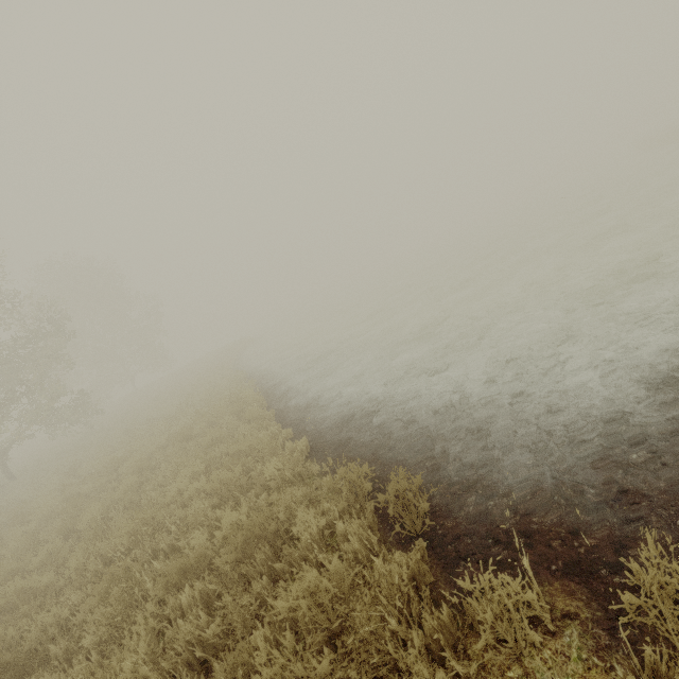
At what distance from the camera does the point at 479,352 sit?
764 cm

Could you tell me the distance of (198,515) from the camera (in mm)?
5293

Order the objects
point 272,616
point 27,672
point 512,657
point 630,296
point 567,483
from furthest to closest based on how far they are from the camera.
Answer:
point 630,296 → point 27,672 → point 567,483 → point 272,616 → point 512,657

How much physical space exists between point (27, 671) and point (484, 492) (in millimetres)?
5726

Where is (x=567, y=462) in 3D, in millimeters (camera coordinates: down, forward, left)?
(1337, 3705, -2484)

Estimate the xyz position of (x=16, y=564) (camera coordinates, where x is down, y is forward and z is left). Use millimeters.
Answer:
(4265, 6422, 6111)

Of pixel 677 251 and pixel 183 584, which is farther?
pixel 677 251

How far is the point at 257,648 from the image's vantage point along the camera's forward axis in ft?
10.2

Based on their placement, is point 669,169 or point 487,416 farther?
point 669,169

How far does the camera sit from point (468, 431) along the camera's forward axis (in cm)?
502

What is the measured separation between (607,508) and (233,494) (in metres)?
5.21

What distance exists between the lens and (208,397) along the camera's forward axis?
45.3 ft

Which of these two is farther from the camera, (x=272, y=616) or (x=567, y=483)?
(x=567, y=483)

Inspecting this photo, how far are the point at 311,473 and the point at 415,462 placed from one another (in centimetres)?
188

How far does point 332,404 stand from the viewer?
8.54 metres

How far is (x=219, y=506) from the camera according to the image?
19.1ft

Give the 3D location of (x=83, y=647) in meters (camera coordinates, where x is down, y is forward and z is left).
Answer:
(3.78, 4.16, 3.14)

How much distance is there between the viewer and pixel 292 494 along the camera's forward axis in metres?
4.55

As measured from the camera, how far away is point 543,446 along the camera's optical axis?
13.4 feet

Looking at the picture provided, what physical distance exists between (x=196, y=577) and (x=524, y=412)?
493 centimetres

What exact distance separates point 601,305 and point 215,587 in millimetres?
8501

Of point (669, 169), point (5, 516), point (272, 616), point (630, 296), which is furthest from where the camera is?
point (669, 169)
